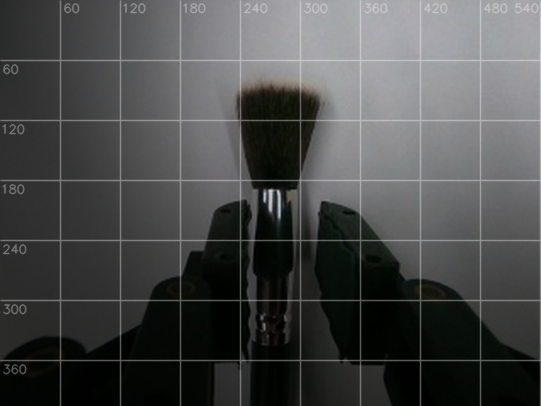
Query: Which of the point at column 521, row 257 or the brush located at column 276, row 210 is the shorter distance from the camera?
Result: The brush located at column 276, row 210.
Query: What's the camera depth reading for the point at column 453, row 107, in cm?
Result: Approximately 11.7 centimetres.
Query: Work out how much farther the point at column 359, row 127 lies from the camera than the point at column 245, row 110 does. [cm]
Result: Approximately 2.6 centimetres.
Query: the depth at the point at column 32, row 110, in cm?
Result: Approximately 11.7 centimetres.
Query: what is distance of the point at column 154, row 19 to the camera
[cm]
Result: Approximately 11.6 centimetres.
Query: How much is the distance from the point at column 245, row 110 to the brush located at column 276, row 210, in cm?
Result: Approximately 2.6 centimetres.
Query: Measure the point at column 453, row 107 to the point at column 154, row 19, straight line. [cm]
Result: Approximately 9.9 centimetres.
